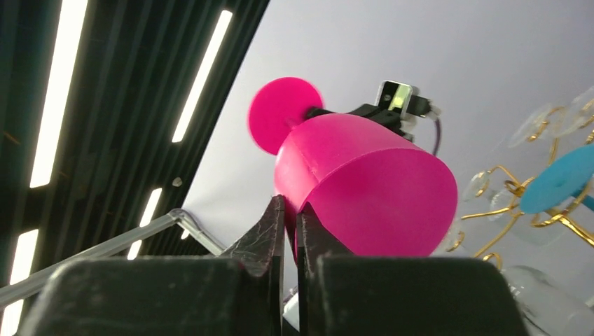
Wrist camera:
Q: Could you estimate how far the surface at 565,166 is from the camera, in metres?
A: 0.26 metres
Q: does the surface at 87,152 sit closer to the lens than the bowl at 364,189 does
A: no
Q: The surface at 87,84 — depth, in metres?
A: 1.82 metres
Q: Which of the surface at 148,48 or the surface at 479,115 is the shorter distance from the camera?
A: the surface at 479,115
